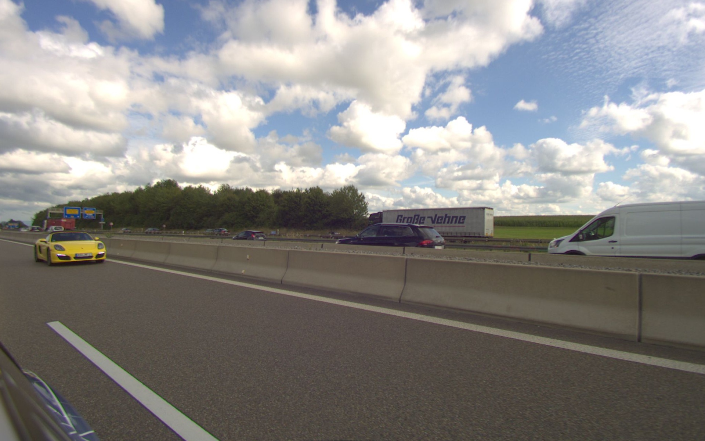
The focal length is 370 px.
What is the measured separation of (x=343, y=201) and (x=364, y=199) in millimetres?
4647

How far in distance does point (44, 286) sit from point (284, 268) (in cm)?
585

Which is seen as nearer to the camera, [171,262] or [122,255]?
[171,262]

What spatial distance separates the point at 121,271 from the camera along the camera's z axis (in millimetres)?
11959

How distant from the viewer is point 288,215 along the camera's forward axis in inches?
2923

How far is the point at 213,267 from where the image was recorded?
1134 cm

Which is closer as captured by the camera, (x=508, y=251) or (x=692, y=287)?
(x=692, y=287)

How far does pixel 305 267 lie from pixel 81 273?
26.4 feet

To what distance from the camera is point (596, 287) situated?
16.2 ft

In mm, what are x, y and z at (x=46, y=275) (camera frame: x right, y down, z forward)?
(-9083, 1663, 11065)

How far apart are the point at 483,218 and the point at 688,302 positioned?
3675 centimetres

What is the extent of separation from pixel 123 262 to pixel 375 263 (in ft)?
40.6

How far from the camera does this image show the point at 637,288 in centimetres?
469

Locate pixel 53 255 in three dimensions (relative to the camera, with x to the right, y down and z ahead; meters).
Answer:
(-12.43, 1.51, 15.50)

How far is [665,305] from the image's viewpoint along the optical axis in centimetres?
449

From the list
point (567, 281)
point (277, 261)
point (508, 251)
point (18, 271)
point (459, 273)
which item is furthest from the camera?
point (18, 271)

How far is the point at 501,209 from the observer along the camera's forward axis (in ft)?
128

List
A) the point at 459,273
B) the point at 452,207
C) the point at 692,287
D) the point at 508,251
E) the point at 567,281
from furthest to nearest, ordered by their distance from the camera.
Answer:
the point at 452,207 → the point at 508,251 → the point at 459,273 → the point at 567,281 → the point at 692,287

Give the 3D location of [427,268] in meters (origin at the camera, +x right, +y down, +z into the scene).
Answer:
(1.46, 0.87, 6.64)

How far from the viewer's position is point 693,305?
14.0 feet

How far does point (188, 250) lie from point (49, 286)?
167 inches

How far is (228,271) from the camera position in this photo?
35.0 feet

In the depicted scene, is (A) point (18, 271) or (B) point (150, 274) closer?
(B) point (150, 274)
